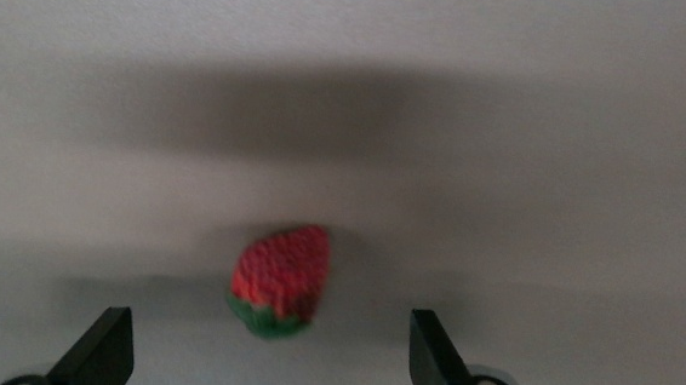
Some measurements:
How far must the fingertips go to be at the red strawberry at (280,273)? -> 2.7 centimeters
